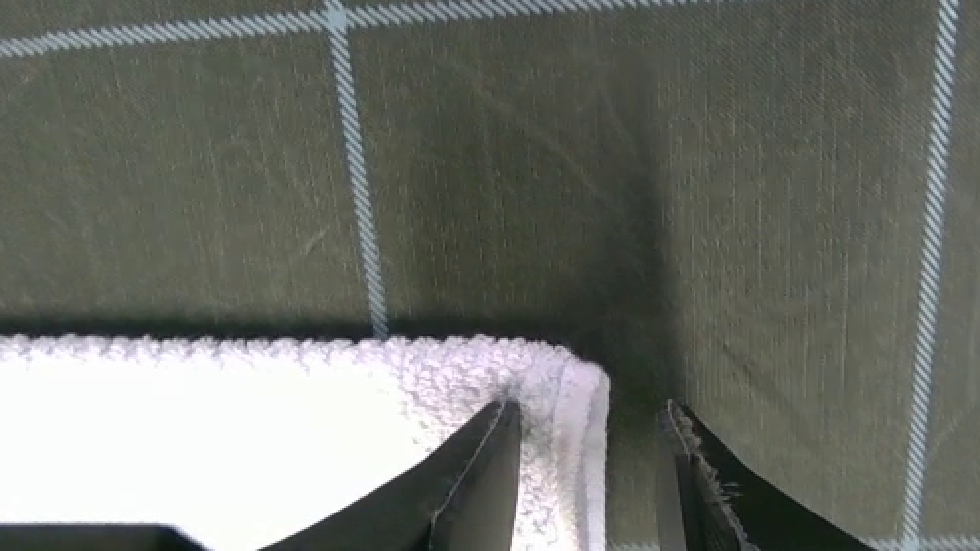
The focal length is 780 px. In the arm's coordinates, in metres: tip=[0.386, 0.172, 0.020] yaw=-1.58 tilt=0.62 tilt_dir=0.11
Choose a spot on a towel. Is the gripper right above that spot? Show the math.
Towel: pixel (236, 443)
Going straight down, the gripper lands at: (583, 426)
Gap right in the image ≈ -0.072 m
Gap up in the image ≈ -0.008 m
Image right, in the arm's axes = (cos(yaw), sin(yaw)) = (cos(-1.58), sin(-1.58)) = (-0.009, -1.000)
Image up, in the arm's axes = (-sin(yaw), cos(yaw)) = (1.000, -0.009)
Move = gap right × image right + gap up × image up = -0.072 × (-0.009, -1.000) + (-0.008) × (1.000, -0.009) = (-0.007, 0.072) m
New position = tip + move = (0.386, 0.172) + (-0.007, 0.072) = (0.379, 0.244) m
Distance to move = √((-0.007)² + 0.072²) = 0.072 m
Lined up (within 0.02 m)? 0.072 ≥ 0.02, so no
